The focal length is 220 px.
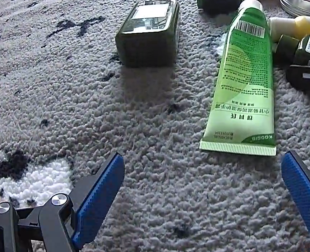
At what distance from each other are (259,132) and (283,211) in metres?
0.050

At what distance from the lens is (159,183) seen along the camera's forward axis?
0.414 ft

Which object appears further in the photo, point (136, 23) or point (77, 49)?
point (77, 49)

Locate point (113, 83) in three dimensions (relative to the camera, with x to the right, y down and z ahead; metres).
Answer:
(-0.034, -0.032, 0.174)

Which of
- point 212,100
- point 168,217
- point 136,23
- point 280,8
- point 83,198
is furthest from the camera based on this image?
point 280,8

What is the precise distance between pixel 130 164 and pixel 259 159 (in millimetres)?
78

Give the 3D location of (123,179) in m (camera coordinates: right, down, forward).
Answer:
(-0.020, 0.033, 0.131)

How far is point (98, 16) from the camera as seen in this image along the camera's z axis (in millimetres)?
255

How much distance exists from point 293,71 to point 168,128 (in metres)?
0.106

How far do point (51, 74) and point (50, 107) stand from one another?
0.149 feet

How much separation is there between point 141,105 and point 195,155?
54 mm

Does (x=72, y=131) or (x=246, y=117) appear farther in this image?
(x=72, y=131)

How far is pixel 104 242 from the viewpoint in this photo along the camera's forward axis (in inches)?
4.44

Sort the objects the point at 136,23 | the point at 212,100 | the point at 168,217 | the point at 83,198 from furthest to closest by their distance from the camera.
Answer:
1. the point at 136,23
2. the point at 212,100
3. the point at 168,217
4. the point at 83,198

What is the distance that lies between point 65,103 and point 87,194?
10.5 centimetres

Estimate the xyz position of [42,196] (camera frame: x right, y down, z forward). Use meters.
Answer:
(-0.078, 0.049, 0.132)

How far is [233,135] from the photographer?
12.6 centimetres

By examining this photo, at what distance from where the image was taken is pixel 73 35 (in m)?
0.237

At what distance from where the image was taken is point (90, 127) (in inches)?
6.11

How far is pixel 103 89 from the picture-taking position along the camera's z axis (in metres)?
0.172

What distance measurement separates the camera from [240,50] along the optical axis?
6.30 inches

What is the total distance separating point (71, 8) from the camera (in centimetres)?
28.8

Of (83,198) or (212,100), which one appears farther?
(212,100)
